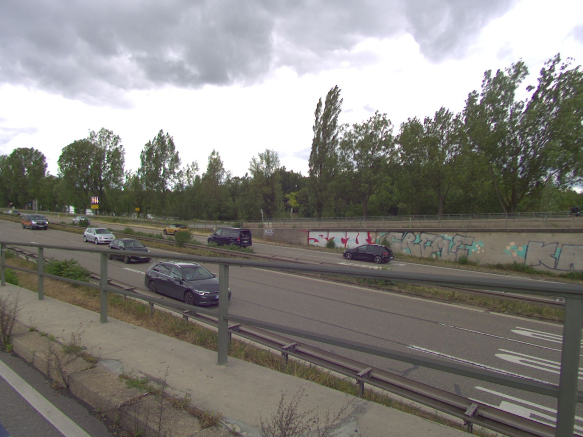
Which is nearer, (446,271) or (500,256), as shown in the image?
(446,271)

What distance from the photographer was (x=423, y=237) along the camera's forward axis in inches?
1328

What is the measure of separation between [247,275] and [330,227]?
86.2 ft

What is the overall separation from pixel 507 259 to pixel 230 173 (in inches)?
2115

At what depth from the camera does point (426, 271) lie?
27.7 metres

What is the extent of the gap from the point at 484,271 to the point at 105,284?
2568 centimetres

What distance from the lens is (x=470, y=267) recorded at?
100ft

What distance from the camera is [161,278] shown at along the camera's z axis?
51.6 ft

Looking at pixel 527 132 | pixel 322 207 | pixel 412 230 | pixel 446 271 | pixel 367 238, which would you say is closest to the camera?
pixel 446 271

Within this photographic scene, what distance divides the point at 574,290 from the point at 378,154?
84.6ft

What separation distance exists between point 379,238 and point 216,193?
41.8 metres

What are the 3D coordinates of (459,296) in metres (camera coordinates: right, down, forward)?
(7.68, 3.48, 17.80)

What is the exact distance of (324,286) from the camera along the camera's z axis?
20.4m

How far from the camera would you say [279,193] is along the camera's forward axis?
236 feet

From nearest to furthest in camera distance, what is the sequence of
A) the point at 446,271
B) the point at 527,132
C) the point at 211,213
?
1. the point at 446,271
2. the point at 527,132
3. the point at 211,213

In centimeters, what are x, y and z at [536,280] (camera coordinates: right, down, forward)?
(1631, 403, 2613)

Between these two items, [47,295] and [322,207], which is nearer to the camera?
[47,295]

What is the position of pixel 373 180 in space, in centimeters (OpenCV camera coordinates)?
(922, -417, 4326)

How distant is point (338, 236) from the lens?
129ft

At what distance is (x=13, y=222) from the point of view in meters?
63.6

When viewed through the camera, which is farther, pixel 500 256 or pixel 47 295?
pixel 500 256

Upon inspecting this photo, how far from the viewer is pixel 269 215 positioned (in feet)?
213

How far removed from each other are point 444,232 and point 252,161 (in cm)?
3848
